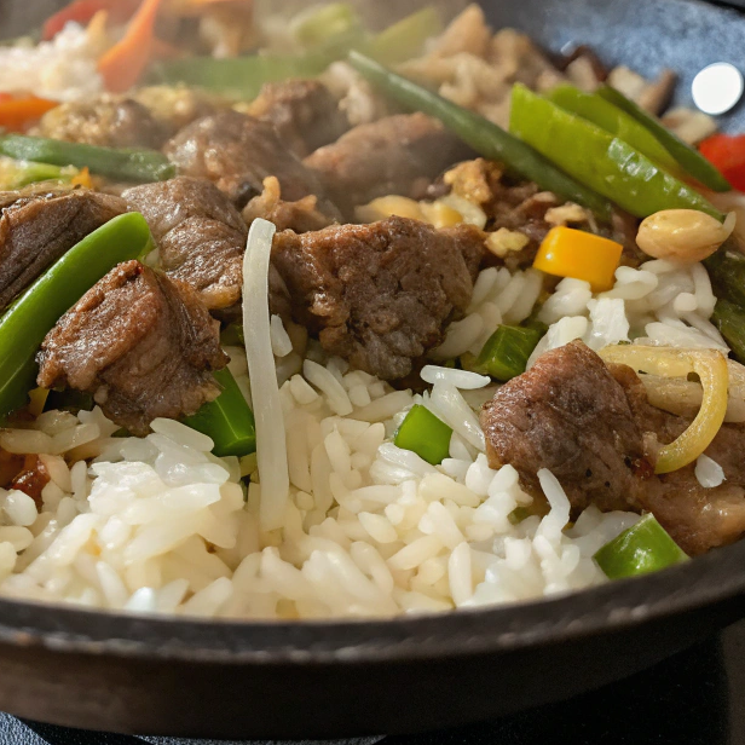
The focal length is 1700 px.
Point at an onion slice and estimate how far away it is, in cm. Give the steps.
Pixel: (265, 375)
Endpoints: (255, 219), (275, 526)
Size in pixels = √((275 − 255)² + (526 − 219)²) = 308 px
Actual size ≈ 5.6 cm
Depth = focal length × actual size / size in pixels = 1700 × 5.6 / 308 = 30.9 cm
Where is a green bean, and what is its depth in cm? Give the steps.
Pixel: (480, 136)
Endpoints: (348, 57), (608, 213)
Size in pixels = √((608 − 348)² + (213 − 57)²) = 303 px
Actual size ≈ 6.8 cm
Depth = focal length × actual size / size in pixels = 1700 × 6.8 / 303 = 38.2 cm
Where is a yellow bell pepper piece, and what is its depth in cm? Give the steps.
Pixel: (579, 258)
Endpoints: (541, 246), (618, 266)
Size in pixels = √((618 − 541)² + (266 − 246)²) = 80 px
Actual size ≈ 1.6 cm
Depth = focal length × actual size / size in pixels = 1700 × 1.6 / 80 = 34.0 cm
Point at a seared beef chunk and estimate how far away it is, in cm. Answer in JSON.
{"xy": [625, 446], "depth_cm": 30.2}
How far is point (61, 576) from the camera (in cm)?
28.1
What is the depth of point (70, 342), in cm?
30.1
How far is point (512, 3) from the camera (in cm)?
45.2
